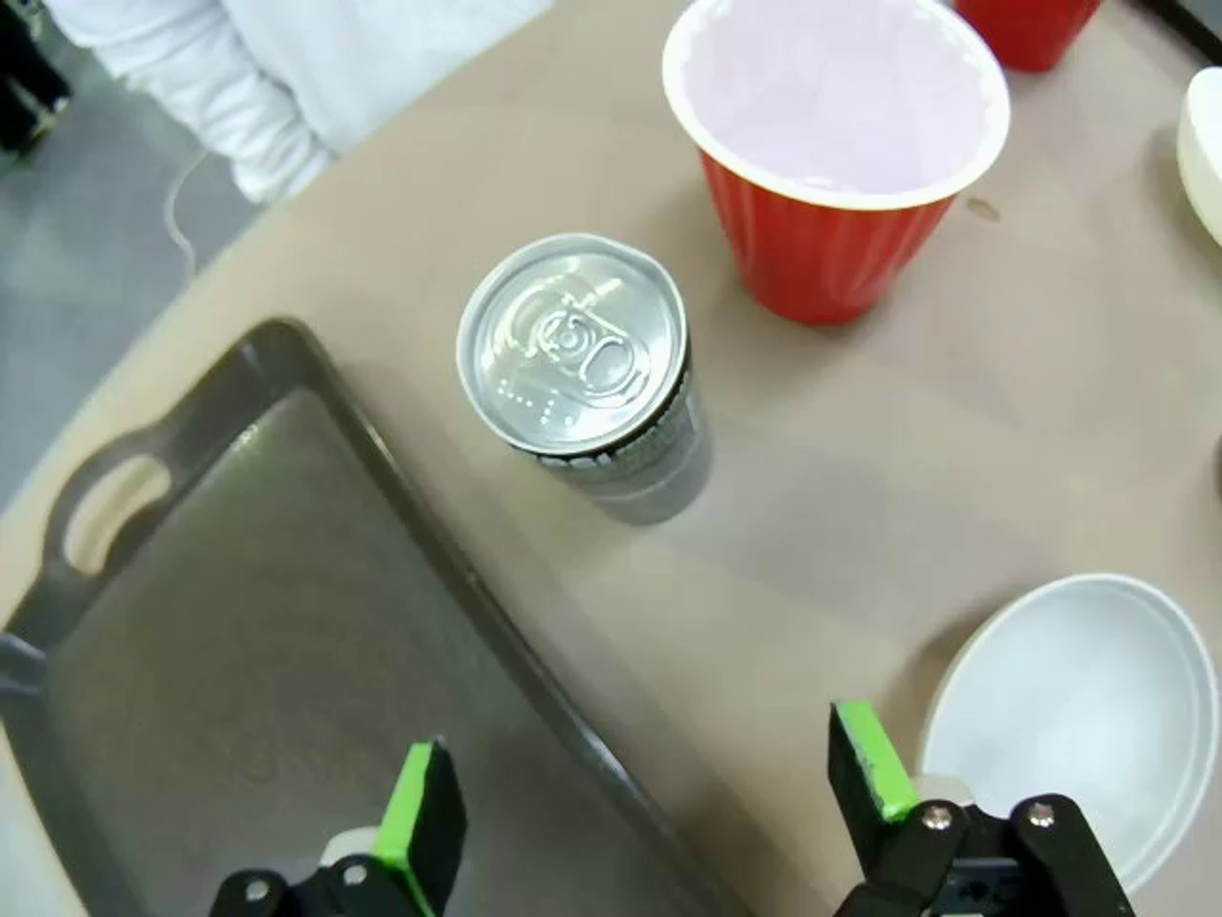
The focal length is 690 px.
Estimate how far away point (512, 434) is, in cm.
14.3
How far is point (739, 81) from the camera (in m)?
0.17
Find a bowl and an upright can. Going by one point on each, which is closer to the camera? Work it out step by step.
Bowl: at (1081, 717), depth: about 19.9 cm
Upright can: at (577, 375), depth: about 14.2 cm
Depths: 14.2 < 19.9
Closer: upright can
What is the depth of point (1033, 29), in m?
0.23
